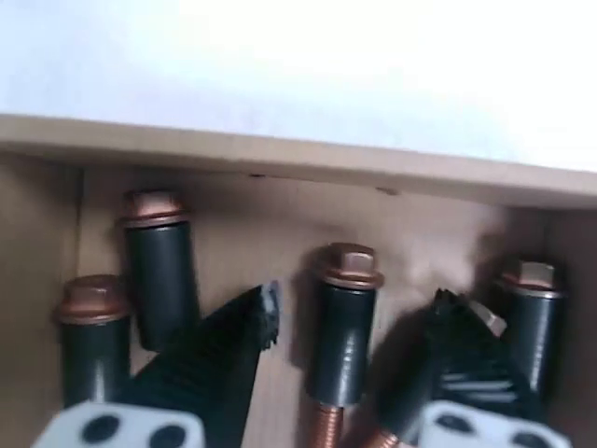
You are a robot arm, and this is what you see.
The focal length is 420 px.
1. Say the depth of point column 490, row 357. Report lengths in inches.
3.7
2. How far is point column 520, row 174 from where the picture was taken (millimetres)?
80
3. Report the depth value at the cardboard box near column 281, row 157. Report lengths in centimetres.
7.8
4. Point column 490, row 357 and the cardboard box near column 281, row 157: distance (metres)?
0.065
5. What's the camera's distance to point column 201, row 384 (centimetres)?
8.8
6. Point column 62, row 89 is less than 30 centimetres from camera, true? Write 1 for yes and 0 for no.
1
